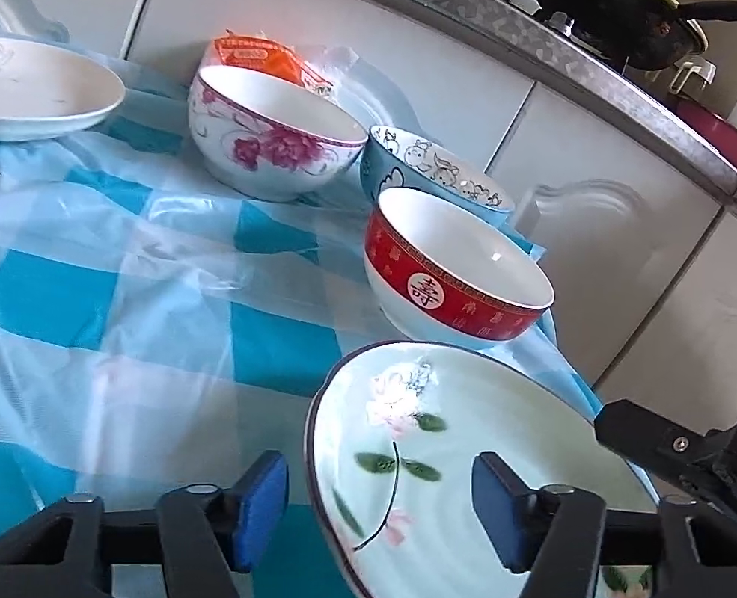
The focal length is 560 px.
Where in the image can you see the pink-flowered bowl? [274, 131]
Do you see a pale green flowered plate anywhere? Yes.
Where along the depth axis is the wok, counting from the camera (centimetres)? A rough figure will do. 59cm or so.
